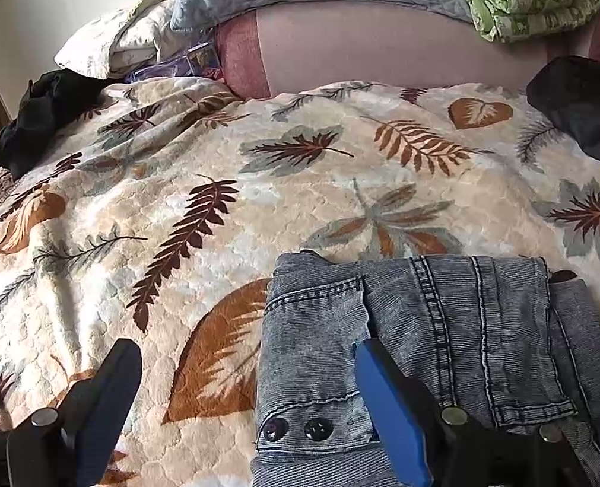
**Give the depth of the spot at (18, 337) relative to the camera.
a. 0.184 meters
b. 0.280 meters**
b. 0.280 meters

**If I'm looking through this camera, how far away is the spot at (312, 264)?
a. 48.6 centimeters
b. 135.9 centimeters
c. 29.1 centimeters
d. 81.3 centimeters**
c. 29.1 centimeters

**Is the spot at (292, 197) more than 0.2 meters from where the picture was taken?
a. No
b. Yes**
b. Yes

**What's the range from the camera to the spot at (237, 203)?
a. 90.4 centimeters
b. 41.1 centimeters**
b. 41.1 centimeters

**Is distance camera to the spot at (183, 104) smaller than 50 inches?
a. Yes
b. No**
a. Yes

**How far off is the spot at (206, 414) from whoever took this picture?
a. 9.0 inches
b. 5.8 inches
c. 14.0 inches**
a. 9.0 inches

